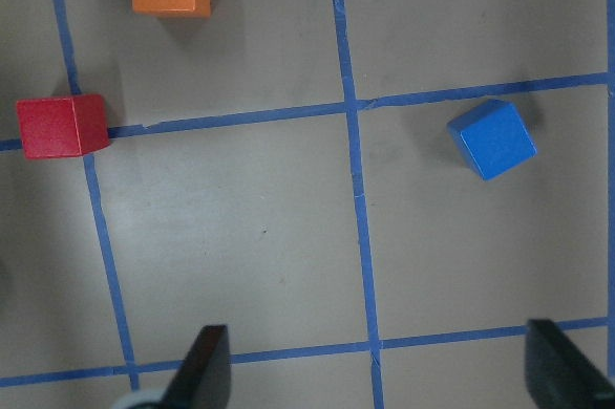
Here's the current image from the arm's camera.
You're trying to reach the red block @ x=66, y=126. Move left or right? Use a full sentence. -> To grasp the red block @ x=66, y=126, the jaws have to slide left.
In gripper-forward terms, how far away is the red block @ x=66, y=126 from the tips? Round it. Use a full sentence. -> Ignoring sideways offset, the red block @ x=66, y=126 is ahead of the fingertips along the approach axis by 10 inches.
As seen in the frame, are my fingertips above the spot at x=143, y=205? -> No.
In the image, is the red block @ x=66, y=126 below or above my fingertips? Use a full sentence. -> In the image, the red block @ x=66, y=126 is above the fingertips.
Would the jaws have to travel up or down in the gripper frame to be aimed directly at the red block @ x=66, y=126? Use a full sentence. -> To aim directly at the red block @ x=66, y=126, the end effector must shift, in its own frame, up.
